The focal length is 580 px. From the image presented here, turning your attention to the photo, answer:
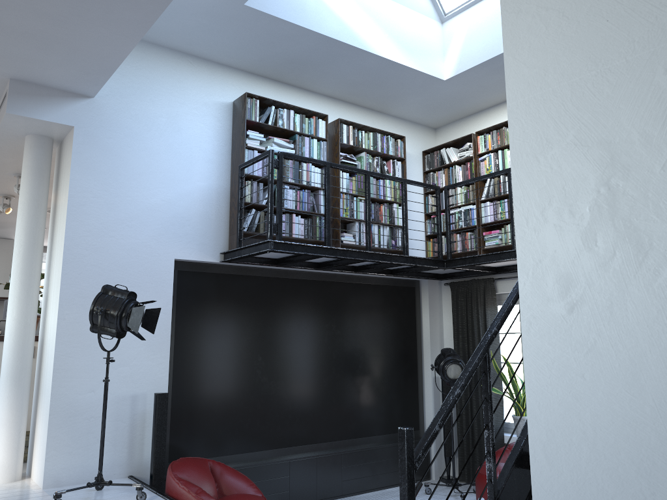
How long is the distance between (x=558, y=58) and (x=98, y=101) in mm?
4881

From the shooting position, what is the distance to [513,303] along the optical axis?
8.33 feet

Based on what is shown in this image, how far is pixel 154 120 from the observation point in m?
5.55

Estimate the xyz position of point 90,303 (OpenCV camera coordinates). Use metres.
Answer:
(-2.08, 0.65, 4.94)

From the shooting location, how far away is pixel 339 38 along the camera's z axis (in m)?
5.62

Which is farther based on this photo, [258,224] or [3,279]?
[3,279]

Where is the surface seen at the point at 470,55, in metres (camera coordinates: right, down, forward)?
(1.48, -1.85, 6.22)

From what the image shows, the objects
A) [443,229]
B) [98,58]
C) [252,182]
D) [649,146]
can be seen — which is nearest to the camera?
[649,146]

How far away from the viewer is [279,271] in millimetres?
6251

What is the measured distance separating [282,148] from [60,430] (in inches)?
129

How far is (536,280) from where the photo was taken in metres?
1.19

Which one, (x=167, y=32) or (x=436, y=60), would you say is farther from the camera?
(x=436, y=60)

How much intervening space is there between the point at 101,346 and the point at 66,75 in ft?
7.42

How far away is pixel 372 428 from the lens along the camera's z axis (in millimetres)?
6682

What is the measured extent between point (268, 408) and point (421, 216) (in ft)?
10.4

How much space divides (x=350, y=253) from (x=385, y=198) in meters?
1.47

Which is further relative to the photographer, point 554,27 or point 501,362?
point 501,362

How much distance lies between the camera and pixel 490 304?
6.79 metres

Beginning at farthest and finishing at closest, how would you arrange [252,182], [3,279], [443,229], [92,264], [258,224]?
1. [3,279]
2. [443,229]
3. [258,224]
4. [252,182]
5. [92,264]

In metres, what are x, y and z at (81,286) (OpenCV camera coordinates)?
(-2.15, 0.51, 4.92)

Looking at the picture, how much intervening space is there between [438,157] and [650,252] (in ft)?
21.7

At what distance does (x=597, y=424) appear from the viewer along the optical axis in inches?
41.6

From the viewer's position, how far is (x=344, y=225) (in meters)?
6.73
